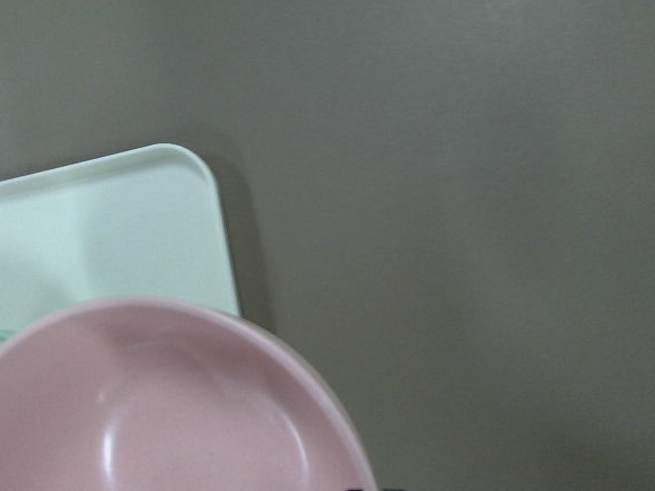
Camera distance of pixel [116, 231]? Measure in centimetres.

32.8 centimetres.

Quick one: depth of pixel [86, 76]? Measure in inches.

12.9 inches.

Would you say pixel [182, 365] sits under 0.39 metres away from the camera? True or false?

True.

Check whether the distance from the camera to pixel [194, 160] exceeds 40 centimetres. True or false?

False.

